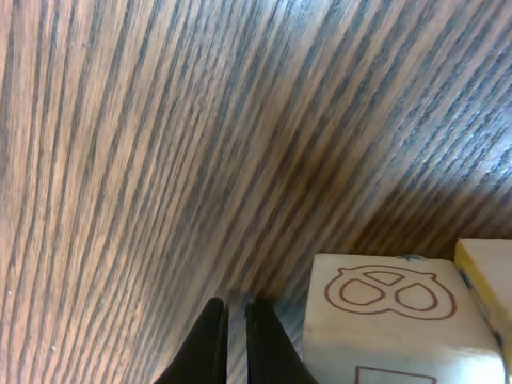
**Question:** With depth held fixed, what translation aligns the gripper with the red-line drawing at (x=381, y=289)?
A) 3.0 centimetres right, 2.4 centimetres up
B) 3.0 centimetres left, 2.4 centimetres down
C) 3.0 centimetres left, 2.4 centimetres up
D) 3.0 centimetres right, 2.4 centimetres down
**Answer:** A

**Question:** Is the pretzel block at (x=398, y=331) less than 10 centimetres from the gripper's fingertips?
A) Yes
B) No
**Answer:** A

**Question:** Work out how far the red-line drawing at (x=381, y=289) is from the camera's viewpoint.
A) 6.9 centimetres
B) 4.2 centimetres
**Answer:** A

